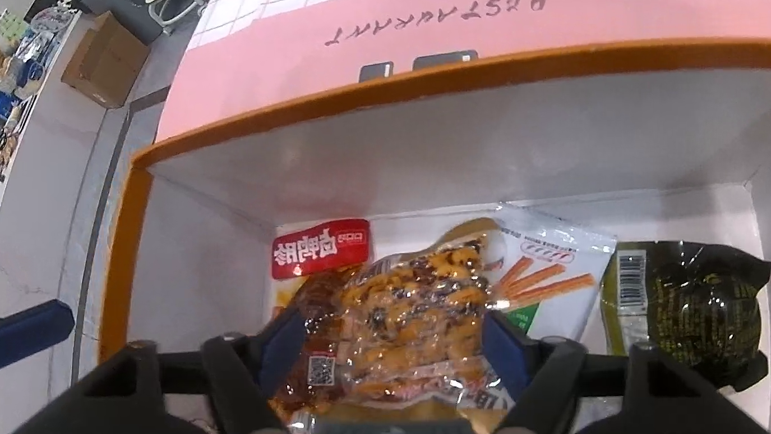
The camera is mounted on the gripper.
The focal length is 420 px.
Suppose the dark green packet @ [687, 297] and the red pack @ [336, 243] switched positions. On which side of the dark green packet @ [687, 297] would the red pack then be, right or left?
right
Would lifting the box @ [108, 59] straight up in the picture leave it on the left side of the image?
yes
A horizontal scan of the image sees the red pack before the dark green packet @ [687, 297]. At which edge, right or left, does the scan finish?
right
If the left half of the photo were blacked out, could you still see the box @ [108, 59]?
no
In a smallest-to-largest lineup, would putting the box @ [108, 59] after the red pack be a mistake?
no
